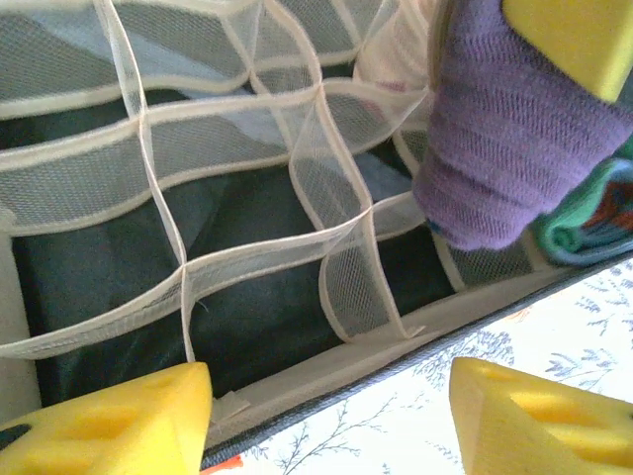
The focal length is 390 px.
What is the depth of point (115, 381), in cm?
18.6
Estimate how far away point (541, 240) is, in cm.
16.8
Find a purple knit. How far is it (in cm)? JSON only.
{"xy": [519, 134], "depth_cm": 11.2}
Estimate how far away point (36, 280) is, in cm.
18.9
